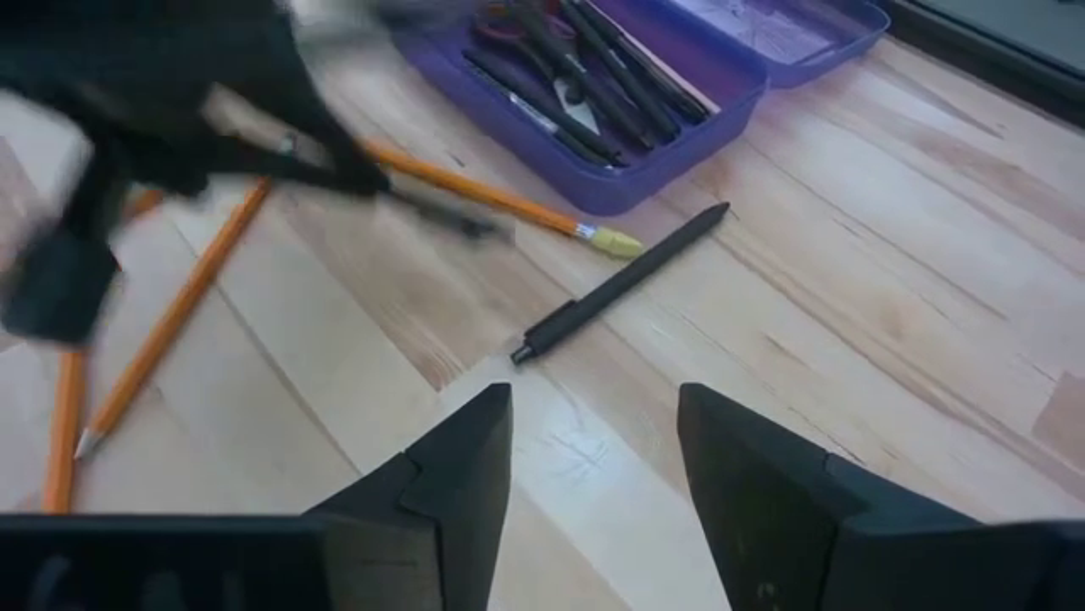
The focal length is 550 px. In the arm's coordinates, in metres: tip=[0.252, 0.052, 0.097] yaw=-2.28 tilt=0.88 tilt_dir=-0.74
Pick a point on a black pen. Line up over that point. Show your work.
Black pen: pixel (573, 314)
Where the gripper would land: (562, 511)
Gap right in the image: about 0.006 m
Gap up in the image: about 0.085 m
Image right, in the arm's axes = (cos(yaw), sin(yaw)) = (cos(-2.28), sin(-2.28)) = (-0.651, -0.759)
Image up, in the arm's axes = (-sin(yaw), cos(yaw)) = (0.759, -0.651)
Move = gap right * image right + gap up * image up = 0.006 * (-0.651, -0.759) + 0.085 * (0.759, -0.651) = (0.061, -0.060) m
Goal = tip + move = (0.252, 0.052) + (0.061, -0.060) = (0.313, -0.008) m
Distance to move = sqrt(0.061^2 + (-0.060)^2) = 0.086 m
Lined up before the move (within 0.02 m)? 0.086 >= 0.02, so no
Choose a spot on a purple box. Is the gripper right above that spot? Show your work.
Purple box: pixel (721, 67)
Where the gripper would land: (562, 511)
Gap right in the image: about 0.098 m
Gap up in the image: about 0.250 m
Image right, in the arm's axes = (cos(yaw), sin(yaw)) = (cos(-2.28), sin(-2.28)) = (-0.651, -0.759)
Image up, in the arm's axes = (-sin(yaw), cos(yaw)) = (0.759, -0.651)
Move = gap right * image right + gap up * image up = 0.098 * (-0.651, -0.759) + 0.250 * (0.759, -0.651) = (0.126, -0.237) m
Goal = tip + move = (0.252, 0.052) + (0.126, -0.237) = (0.378, -0.185) m
Distance to move = sqrt(0.126^2 + (-0.237)^2) = 0.268 m
Lined up (within 0.02 m)? 0.268 >= 0.02, so no
